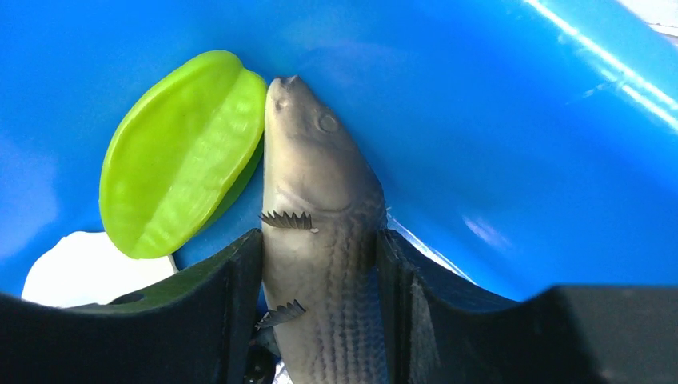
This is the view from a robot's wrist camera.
Operator: How far into the scene is the spot at (161,290), counting from the camera? In millimeters, please. Answer in a sentence.
Robot: Its depth is about 80 mm.
Operator: Compute the depth of the spot at (208,124) in camera coordinates. In millimeters, please. Tell me briefly.
Robot: 138 mm, roughly.
Operator: Say the depth of the spot at (155,245). In millimeters, please. Tell me briefly.
Robot: Depth: 150 mm.
Operator: Could you estimate how much farther the spot at (113,266) is from the camera than the spot at (285,268)? In millimeters, please. Answer in a sentence.
Robot: The spot at (113,266) sits 26 mm further back.
Operator: What's the depth to the spot at (27,277)? In millimeters, please. Tell me briefly.
Robot: Roughly 161 mm from the viewpoint.
Operator: The spot at (22,194) — depth? In millimeters, please. Answer in a sentence.
Robot: I'd estimate 141 mm.
